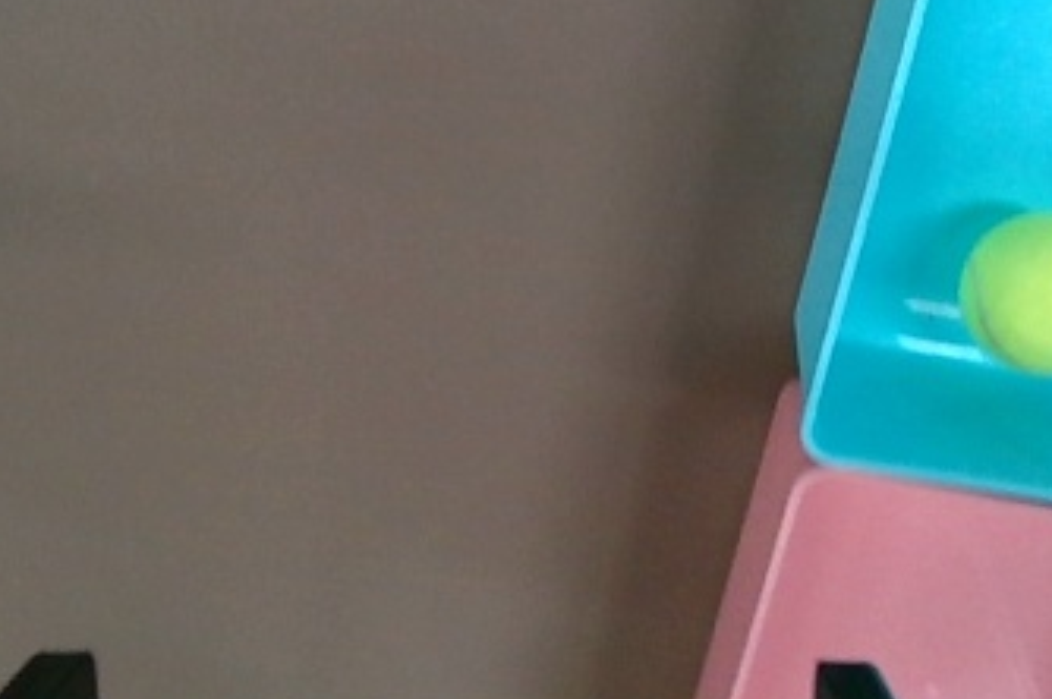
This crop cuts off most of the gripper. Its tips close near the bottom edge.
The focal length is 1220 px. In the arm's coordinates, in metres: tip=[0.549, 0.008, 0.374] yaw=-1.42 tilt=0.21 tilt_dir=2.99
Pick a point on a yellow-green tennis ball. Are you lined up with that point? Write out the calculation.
Yellow-green tennis ball: pixel (1047, 288)
Going straight down, the gripper lands at: (567, 106)
Offset right in the image ≈ 0.190 m
Offset up in the image ≈ -0.060 m
Image right, in the arm's axes = (cos(yaw), sin(yaw)) = (cos(-1.42), sin(-1.42)) = (0.150, -0.989)
Image up, in the arm's axes = (-sin(yaw), cos(yaw)) = (0.989, 0.150)
Move = offset right · image right + offset up · image up = 0.190 · (0.150, -0.989) + (-0.060) · (0.989, 0.150) = (-0.031, -0.197) m
New position = tip + move = (0.549, 0.008) + (-0.031, -0.197) = (0.518, -0.189) m
Length of the move = √((-0.031)² + (-0.197)²) = 0.199 m
Lined up (within 0.02 m)? 0.199 ≥ 0.02, so no
